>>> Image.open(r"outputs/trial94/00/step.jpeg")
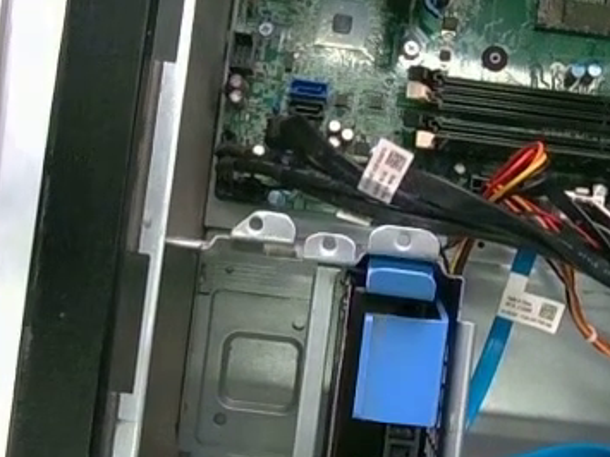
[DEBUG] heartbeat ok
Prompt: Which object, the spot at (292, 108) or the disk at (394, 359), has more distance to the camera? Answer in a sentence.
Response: The spot at (292, 108) is further away.

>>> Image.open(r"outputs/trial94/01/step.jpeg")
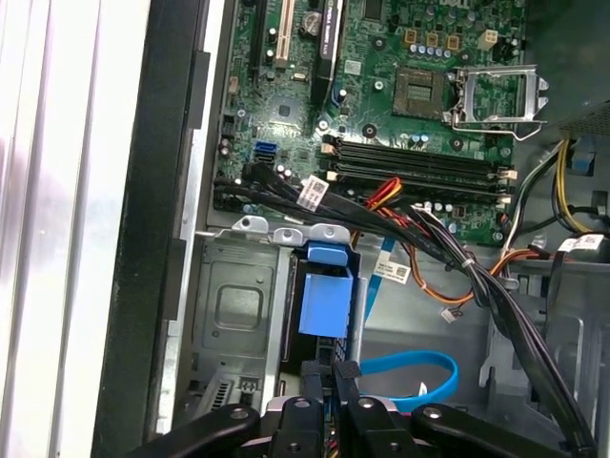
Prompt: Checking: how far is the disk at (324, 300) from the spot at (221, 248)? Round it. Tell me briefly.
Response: ~0.17 metres

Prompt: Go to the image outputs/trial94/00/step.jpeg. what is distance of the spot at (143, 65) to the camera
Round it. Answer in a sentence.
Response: It's roughly 0.16 metres from the lens.

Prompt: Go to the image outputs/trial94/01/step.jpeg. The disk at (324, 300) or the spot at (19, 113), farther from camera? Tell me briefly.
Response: The spot at (19, 113), by depth.

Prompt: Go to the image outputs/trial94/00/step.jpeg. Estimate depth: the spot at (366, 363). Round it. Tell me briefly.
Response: Approximately 0.17 metres.

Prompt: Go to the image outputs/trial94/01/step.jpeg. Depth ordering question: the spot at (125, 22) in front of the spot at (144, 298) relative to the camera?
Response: nope

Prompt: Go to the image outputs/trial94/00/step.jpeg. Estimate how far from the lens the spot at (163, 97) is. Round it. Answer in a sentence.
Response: Its depth is about 0.16 metres.

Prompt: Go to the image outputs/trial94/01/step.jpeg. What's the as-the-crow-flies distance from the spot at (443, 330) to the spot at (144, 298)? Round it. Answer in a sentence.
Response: They're about 0.27 metres apart.

